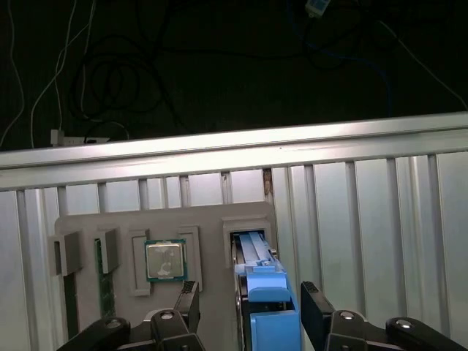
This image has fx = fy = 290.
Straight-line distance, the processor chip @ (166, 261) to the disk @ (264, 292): 16.1 centimetres.
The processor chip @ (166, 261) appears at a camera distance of 25.6 centimetres.
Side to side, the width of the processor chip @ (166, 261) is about 3.6 centimetres.
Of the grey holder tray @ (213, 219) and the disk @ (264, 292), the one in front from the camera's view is the disk.
